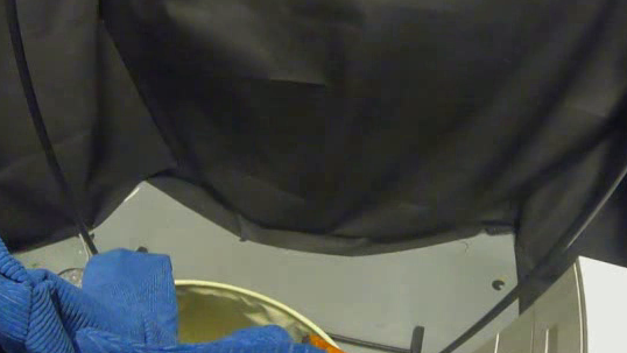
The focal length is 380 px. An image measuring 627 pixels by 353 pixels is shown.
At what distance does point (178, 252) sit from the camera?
110.0 cm

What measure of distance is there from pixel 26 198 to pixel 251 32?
0.888 meters

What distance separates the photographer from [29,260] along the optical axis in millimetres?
976

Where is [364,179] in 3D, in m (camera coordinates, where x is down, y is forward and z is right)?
(0.011, 1.022, 0.140)

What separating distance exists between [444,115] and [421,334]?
0.676 metres

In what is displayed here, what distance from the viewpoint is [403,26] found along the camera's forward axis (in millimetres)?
731

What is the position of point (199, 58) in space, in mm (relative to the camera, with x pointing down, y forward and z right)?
(-319, 821, -268)

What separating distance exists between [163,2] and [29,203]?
0.802 m

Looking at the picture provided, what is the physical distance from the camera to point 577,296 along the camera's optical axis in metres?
0.366

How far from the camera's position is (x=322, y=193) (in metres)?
1.060

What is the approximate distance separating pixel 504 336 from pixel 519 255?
684 millimetres

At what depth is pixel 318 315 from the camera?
988mm

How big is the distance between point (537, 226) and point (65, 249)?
1568 millimetres

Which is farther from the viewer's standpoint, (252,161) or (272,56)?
(252,161)

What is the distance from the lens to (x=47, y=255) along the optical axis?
3.289ft

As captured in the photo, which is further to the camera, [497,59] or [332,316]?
[332,316]

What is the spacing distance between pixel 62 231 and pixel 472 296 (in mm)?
1372

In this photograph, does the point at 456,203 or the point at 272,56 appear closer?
the point at 272,56

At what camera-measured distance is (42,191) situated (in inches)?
36.90

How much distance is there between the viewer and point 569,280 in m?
0.408

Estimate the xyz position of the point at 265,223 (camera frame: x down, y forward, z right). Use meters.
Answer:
(0.164, 1.139, -0.148)
